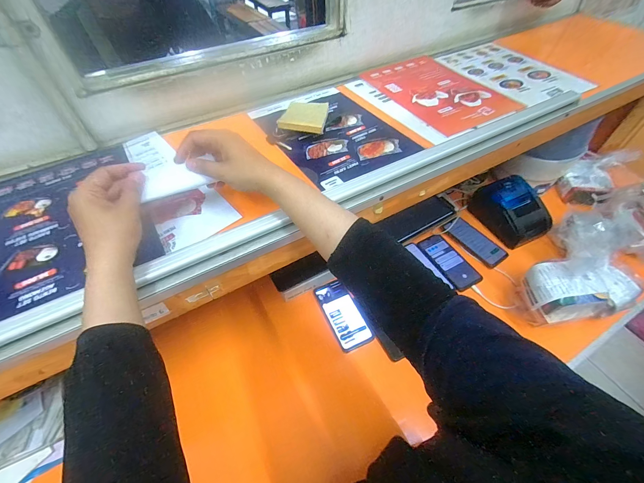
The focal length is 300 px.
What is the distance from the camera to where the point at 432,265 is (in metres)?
0.792

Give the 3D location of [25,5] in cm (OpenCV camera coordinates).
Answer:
(-39.5, -31.4, 40.1)

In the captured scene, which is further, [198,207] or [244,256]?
[198,207]

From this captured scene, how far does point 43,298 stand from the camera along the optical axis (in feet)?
1.159

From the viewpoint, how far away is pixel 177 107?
1.887 feet

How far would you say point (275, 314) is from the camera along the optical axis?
0.729 meters

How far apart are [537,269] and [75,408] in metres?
0.800

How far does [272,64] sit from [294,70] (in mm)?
52

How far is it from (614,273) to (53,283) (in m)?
1.050

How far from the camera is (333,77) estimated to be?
706 mm

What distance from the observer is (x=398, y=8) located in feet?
2.191

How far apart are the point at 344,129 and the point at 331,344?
1.507 feet

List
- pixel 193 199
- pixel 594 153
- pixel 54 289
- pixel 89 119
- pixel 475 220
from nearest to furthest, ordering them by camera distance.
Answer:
pixel 54 289, pixel 193 199, pixel 89 119, pixel 475 220, pixel 594 153

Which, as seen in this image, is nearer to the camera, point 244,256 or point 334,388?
point 244,256

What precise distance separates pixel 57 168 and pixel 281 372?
0.562 meters

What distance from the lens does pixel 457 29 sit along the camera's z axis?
803 mm

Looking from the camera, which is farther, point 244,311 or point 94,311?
point 244,311

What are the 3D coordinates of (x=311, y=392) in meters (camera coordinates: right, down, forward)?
(-0.023, 0.319, 0.634)

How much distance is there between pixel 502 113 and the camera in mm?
593

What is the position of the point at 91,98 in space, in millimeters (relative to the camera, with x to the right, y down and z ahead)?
(-380, -237, 497)

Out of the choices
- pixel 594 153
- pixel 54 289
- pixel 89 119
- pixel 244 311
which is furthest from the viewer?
pixel 594 153

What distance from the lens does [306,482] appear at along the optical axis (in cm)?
53.7

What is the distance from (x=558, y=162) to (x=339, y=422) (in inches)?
37.89
